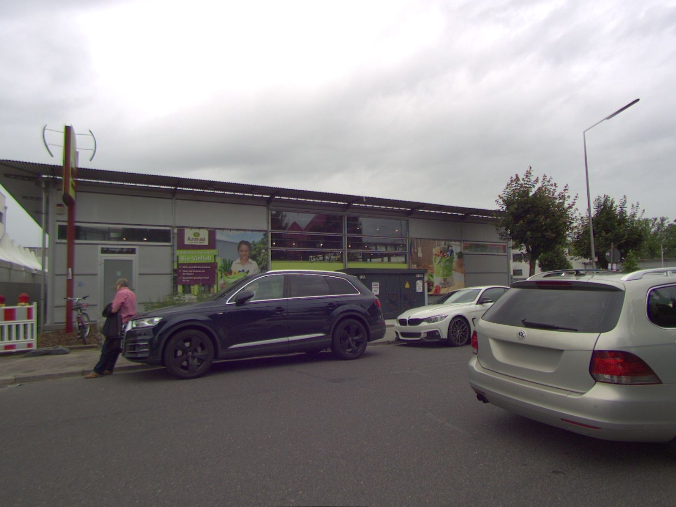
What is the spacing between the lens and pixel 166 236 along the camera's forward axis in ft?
49.9

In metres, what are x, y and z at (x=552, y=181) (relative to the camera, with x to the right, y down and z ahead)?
(10.79, -3.50, 21.32)

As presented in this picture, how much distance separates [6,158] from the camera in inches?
464

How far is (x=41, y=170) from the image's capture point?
513 inches

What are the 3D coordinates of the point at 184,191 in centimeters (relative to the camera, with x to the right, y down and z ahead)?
(-583, -226, 1563)

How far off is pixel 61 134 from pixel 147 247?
5.46 metres

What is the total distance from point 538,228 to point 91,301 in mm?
19381

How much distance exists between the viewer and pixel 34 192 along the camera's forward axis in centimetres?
1632

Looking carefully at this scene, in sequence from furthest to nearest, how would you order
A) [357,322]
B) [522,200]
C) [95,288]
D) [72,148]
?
[522,200] → [95,288] → [72,148] → [357,322]

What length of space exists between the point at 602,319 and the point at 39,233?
50.9 feet

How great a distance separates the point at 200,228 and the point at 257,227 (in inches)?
90.7

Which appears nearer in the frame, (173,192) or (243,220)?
(173,192)

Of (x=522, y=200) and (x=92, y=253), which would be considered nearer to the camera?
(x=92, y=253)

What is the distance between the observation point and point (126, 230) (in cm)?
1456

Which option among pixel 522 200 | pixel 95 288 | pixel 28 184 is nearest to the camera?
pixel 95 288

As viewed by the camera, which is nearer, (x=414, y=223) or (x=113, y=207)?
(x=113, y=207)

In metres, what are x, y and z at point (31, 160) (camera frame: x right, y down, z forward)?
(-9.00, -2.62, 11.96)

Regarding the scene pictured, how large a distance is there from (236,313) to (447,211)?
17.4 metres

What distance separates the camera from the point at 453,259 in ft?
74.3

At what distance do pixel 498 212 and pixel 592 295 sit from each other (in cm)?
1902

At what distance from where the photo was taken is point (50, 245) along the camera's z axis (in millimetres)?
13340

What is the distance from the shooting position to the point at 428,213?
22.0m

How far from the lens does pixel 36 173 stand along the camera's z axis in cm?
1308
